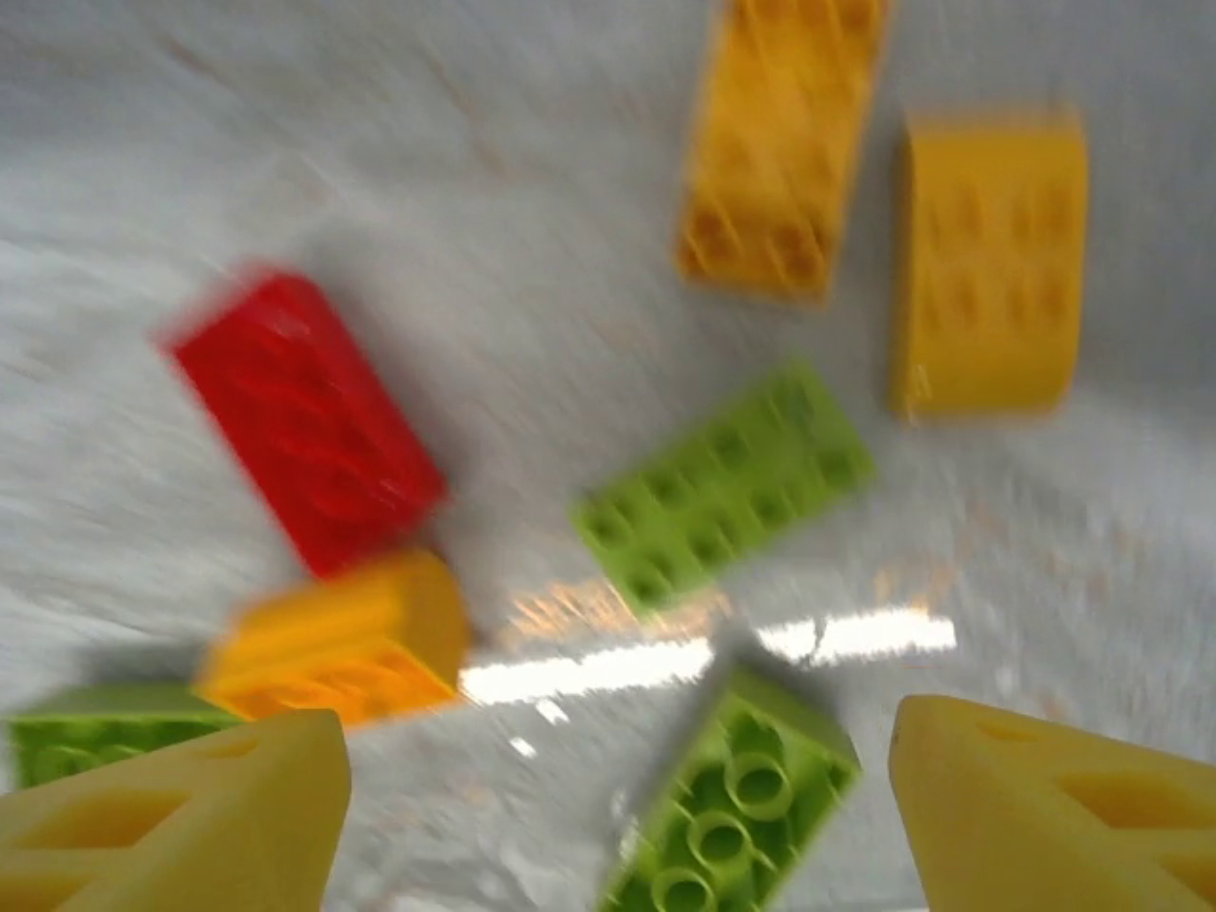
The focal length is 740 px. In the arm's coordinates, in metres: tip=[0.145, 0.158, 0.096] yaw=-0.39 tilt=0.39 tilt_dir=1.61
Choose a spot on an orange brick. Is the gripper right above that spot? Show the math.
Orange brick: pixel (342, 646)
Where the gripper would land: (672, 586)
Gap right in the picture ≈ -0.066 m
Gap up in the picture ≈ -0.008 m
Picture right, in the arm's axes = (cos(yaw), sin(yaw)) = (cos(-0.39), sin(-0.39)) = (0.925, -0.380)
Picture up, in the arm's axes = (-sin(yaw), cos(yaw)) = (0.380, 0.925)
Move = gap right · picture right + gap up · picture up = -0.066 · (0.925, -0.380) + (-0.008) · (0.380, 0.925) = (-0.064, 0.018) m
New position = tip + move = (0.145, 0.158) + (-0.064, 0.018) = (0.081, 0.176) m
Distance to move = √((-0.064)² + 0.018²) = 0.066 m
Lined up (within 0.02 m)? 0.066 ≥ 0.02, so no
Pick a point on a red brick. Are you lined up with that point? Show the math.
Red brick: pixel (304, 418)
Where the gripper would land: (672, 586)
Gap right in the picture ≈ -0.078 m
Gap up in the picture ≈ 0.039 m
Picture right, in the arm's axes = (cos(yaw), sin(yaw)) = (cos(-0.39), sin(-0.39)) = (0.925, -0.380)
Picture up, in the arm's axes = (-sin(yaw), cos(yaw)) = (0.380, 0.925)
Move = gap right · picture right + gap up · picture up = -0.078 · (0.925, -0.380) + 0.039 · (0.380, 0.925) = (-0.057, 0.066) m
New position = tip + move = (0.145, 0.158) + (-0.057, 0.066) = (0.088, 0.224) m
Distance to move = √((-0.057)² + 0.066²) = 0.087 m
Lined up (within 0.02 m)? 0.087 ≥ 0.02, so no
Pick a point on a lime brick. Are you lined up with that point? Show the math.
Lime brick: pixel (722, 485)
Where the gripper would land: (672, 586)
Gap right in the picture ≈ 0.011 m
Gap up in the picture ≈ 0.022 m
Picture right, in the arm's axes = (cos(yaw), sin(yaw)) = (cos(-0.39), sin(-0.39)) = (0.925, -0.380)
Picture up, in the arm's axes = (-sin(yaw), cos(yaw)) = (0.380, 0.925)
Move = gap right · picture right + gap up · picture up = 0.011 · (0.925, -0.380) + 0.022 · (0.380, 0.925) = (0.019, 0.016) m
New position = tip + move = (0.145, 0.158) + (0.019, 0.016) = (0.164, 0.174) m
Distance to move = √(0.019² + 0.016²) = 0.025 m
Lined up (within 0.02 m)? 0.025 ≥ 0.02, so no
